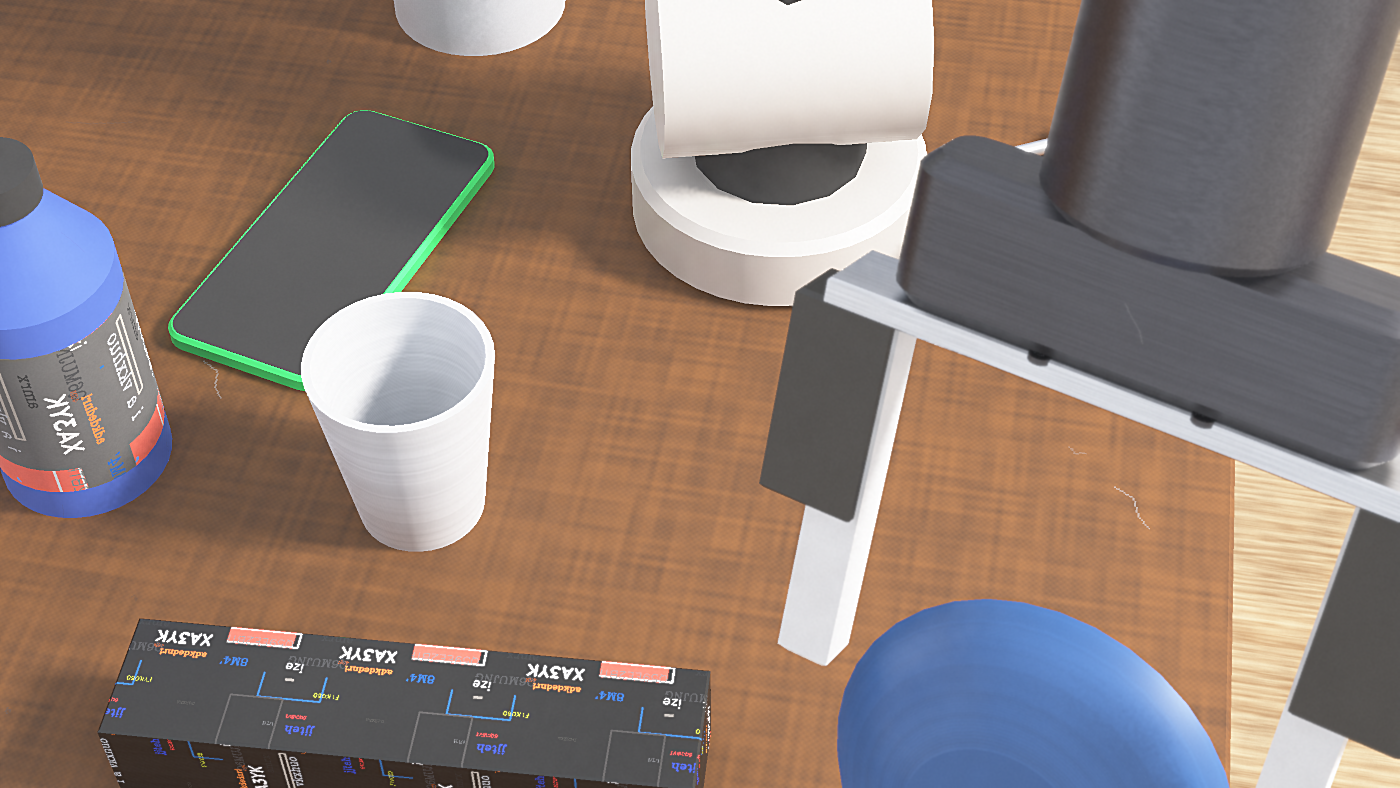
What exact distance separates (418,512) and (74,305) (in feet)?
0.443

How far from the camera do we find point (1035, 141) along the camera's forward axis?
85.7 cm

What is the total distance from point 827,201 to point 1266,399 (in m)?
0.437

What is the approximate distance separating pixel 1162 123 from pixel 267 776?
0.403m

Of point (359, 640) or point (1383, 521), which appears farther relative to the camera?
point (359, 640)

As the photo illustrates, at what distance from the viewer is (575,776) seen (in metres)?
0.623

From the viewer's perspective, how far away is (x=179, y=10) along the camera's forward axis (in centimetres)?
94.4

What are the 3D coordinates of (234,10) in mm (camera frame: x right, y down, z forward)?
(-217, -179, 944)

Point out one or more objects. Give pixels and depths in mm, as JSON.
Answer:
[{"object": "phone", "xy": [331, 242], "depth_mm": 826}]

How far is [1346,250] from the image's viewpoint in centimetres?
202.1

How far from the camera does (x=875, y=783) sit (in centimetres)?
46.1

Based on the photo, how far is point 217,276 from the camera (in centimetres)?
81.3

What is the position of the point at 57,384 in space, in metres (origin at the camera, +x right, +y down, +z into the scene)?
(-0.219, -0.003, 0.690)

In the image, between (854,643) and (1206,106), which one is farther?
(854,643)

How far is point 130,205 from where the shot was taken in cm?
85.4

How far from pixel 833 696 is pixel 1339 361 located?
0.346 metres

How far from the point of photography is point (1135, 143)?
0.354 meters

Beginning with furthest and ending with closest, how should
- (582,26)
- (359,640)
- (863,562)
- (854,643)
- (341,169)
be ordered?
(582,26) > (341,169) > (854,643) > (359,640) > (863,562)
